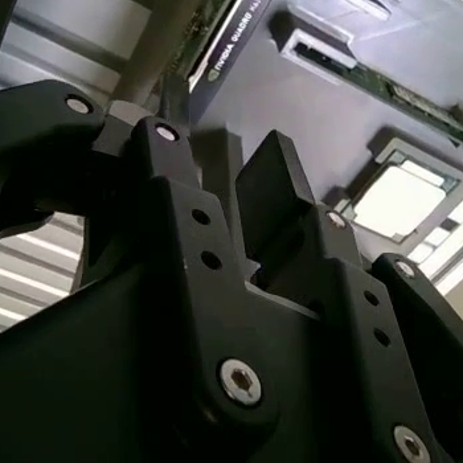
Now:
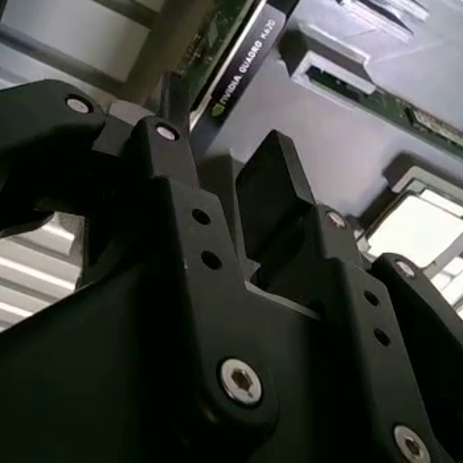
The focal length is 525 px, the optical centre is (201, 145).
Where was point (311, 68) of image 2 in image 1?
[299, 44]
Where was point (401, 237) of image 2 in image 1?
[384, 206]
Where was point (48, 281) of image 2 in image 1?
[56, 251]
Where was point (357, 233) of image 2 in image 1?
[345, 204]
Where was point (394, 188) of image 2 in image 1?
[377, 159]
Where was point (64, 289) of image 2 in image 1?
[70, 259]
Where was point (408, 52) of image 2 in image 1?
[387, 31]
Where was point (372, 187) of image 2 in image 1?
[357, 158]
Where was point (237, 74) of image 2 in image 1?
[230, 43]
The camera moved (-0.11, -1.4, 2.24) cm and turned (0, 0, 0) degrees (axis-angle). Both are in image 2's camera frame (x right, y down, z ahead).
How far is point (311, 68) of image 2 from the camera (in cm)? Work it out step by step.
Same point in image 1: (299, 44)
Lens distortion: small
With the camera's turn undone = (299, 44) rotated by (0, 0, 0) degrees = (299, 44)
Parallax in y = 44 − 68 = -24 px
Pixels from centre = 44 − 145 = -101 px
Depth = (focal length × move down − pixels from centre × move ahead) / parallax = (525 × (-1.4) − (-101) × 2.24) / (-24) = (-735 − (-226.24)) / (-24) = -508.76 / (-24) = 21.2 cm
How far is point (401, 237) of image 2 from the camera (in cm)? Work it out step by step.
Same point in image 1: (384, 206)
Lens distortion: small
With the camera's turn undone = (384, 206) rotated by (0, 0, 0) degrees = (384, 206)
Parallax in y = 206 − 237 = -31 px
Pixels from centre = 206 − 145 = 61 px
Depth = (focal length × move down − pixels from centre × move ahead) / parallax = (525 × (-1.4) − 61 × 2.24) / (-31) = (-735 − 136.64) / (-31) = -871.64 / (-31) = 28.1 cm
